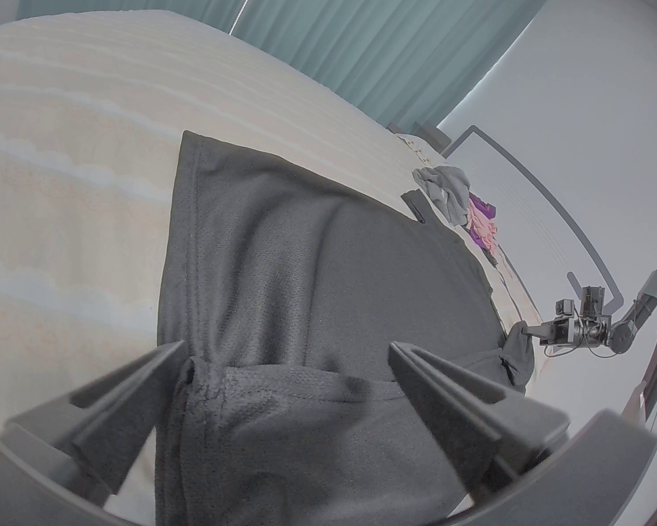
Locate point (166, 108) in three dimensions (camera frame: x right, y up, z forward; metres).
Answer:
(-0.149, 0.144, 0.153)

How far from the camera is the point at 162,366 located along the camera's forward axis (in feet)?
0.21

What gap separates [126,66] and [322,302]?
34.1cm

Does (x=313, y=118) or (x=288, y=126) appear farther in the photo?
(x=313, y=118)

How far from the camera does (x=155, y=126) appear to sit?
134 mm

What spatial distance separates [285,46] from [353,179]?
1.42m

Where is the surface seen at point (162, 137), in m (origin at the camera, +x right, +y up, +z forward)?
(-0.128, 0.098, 0.135)

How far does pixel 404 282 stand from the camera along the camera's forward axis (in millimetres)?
234

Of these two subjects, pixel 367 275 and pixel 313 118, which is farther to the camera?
pixel 313 118

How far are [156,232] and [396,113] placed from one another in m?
2.04

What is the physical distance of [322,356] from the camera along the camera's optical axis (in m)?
0.13

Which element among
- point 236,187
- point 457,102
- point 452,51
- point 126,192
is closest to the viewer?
point 126,192

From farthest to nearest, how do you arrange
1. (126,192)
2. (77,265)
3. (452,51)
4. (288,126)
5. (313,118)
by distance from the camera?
(452,51) > (313,118) > (288,126) > (126,192) > (77,265)

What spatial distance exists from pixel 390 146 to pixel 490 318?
709 millimetres

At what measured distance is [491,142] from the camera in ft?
4.48

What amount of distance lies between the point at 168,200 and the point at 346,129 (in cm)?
54.1

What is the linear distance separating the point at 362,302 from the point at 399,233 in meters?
0.16

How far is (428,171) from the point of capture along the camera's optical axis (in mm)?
736

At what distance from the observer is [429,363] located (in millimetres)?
84

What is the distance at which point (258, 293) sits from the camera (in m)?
0.12

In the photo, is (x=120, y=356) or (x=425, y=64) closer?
(x=120, y=356)

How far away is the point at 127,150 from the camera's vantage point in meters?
0.11

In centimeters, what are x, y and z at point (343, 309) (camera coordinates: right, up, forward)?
(1.1, -3.2, 15.9)
